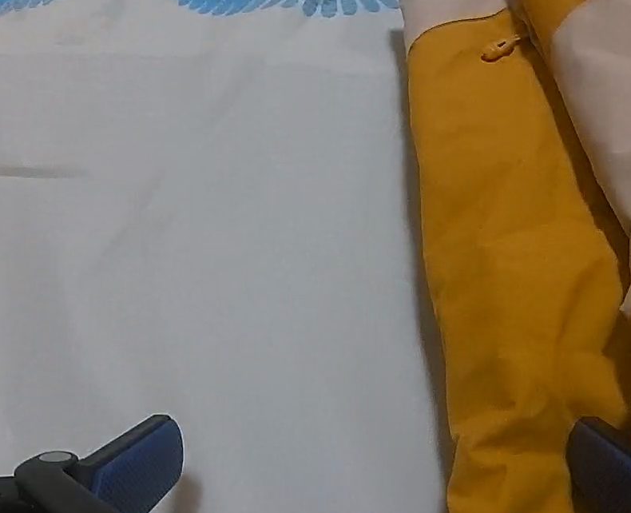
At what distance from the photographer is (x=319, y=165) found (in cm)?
28.2

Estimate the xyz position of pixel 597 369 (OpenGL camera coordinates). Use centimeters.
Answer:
(7.5, -3.0, -14.4)

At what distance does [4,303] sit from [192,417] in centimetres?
11.6

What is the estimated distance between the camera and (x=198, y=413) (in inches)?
7.88

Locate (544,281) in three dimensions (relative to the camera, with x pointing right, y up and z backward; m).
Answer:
(0.064, -0.007, -0.159)

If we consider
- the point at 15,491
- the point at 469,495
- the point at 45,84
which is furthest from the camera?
the point at 45,84

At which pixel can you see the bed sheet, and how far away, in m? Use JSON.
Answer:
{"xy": [172, 240], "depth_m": 0.258}

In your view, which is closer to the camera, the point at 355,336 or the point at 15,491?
the point at 15,491

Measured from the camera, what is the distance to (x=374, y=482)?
0.177 metres

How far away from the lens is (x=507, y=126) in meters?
0.204

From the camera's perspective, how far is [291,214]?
0.261 m

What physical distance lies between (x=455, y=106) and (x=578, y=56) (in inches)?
2.01

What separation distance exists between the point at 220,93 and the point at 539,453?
270 millimetres

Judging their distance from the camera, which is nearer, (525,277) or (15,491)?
(15,491)

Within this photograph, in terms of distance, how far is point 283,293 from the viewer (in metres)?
0.233

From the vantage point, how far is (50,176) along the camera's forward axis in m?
0.303

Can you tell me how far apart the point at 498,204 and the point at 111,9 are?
402 mm

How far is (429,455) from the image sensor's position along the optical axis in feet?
0.595
